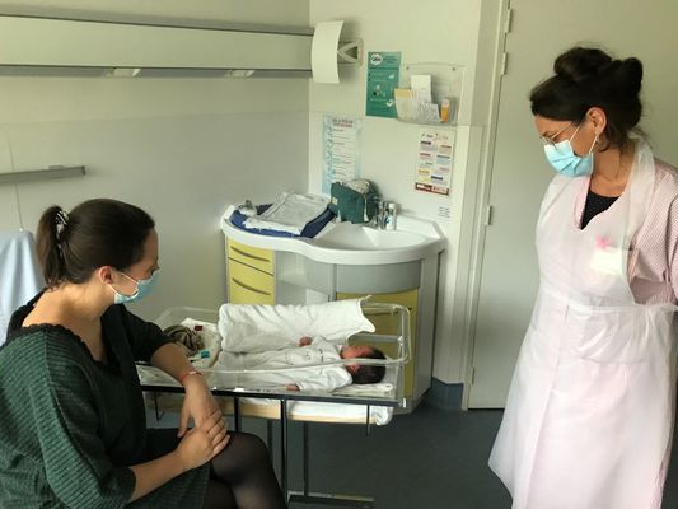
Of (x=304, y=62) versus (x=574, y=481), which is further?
(x=304, y=62)

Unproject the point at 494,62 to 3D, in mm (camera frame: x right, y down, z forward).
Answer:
(610, -752, 2413)

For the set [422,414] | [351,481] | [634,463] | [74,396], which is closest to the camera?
[74,396]

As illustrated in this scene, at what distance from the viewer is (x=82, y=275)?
1.27m

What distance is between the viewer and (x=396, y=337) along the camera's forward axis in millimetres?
1770

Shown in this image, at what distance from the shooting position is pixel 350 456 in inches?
99.9

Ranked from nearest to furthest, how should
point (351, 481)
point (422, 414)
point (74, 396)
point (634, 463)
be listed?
1. point (74, 396)
2. point (634, 463)
3. point (351, 481)
4. point (422, 414)

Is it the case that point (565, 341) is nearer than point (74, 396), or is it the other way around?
point (74, 396)

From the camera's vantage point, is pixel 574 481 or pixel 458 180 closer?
pixel 574 481

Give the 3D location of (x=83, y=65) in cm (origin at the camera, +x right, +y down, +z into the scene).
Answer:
(-92, -68, 220)

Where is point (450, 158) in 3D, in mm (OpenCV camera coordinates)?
(472, -405, 2589)

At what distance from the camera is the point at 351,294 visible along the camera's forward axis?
2.60 m

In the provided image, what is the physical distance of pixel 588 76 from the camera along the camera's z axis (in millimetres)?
1431

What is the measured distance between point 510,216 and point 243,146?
129cm

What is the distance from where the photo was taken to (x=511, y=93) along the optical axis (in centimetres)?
245

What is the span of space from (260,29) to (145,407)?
6.07 ft

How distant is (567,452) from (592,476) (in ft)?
0.28

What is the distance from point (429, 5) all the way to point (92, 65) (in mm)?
1352

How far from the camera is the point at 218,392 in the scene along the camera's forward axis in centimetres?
149

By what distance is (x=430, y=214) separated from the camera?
2.74 m

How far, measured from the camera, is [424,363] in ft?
9.33

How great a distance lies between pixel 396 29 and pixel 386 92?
0.27 metres

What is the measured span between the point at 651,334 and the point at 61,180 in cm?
208
